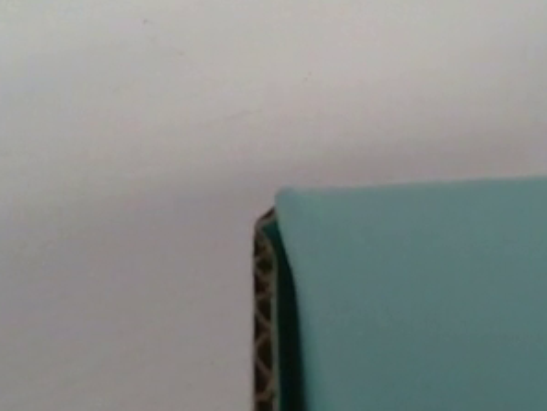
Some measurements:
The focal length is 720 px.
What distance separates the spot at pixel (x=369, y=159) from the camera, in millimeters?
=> about 198 mm
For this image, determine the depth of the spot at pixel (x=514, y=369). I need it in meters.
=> about 0.060 m
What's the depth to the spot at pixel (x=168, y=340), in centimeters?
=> about 15.6 cm
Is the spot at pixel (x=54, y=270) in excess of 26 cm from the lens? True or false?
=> false
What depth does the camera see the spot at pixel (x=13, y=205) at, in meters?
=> about 0.172 m
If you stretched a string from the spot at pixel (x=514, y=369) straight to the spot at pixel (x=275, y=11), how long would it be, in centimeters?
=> about 18.8 cm
